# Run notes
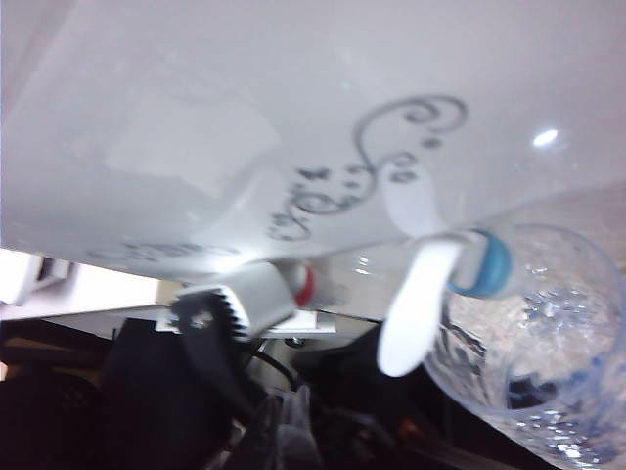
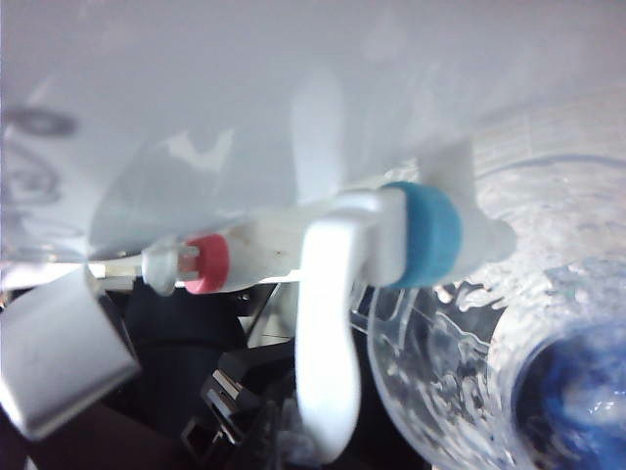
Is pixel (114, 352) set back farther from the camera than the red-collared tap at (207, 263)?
No.

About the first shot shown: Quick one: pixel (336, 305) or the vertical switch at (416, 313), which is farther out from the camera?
The farther one is pixel (336, 305).

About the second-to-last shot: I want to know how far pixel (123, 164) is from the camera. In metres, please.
I'd say 0.107 m.

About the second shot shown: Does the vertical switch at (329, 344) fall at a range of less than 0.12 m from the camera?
Yes.

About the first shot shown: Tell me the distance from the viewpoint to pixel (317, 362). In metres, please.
Looks like 0.215 m.

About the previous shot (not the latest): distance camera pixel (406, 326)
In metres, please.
Somewhere near 0.149 m.

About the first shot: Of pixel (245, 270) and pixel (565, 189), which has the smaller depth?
Pixel (565, 189).

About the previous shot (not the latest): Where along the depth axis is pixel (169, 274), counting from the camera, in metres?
Roughly 0.229 m from the viewpoint.

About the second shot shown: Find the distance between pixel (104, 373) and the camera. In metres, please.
I'd say 0.091 m.

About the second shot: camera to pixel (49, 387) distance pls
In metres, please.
Around 0.086 m.

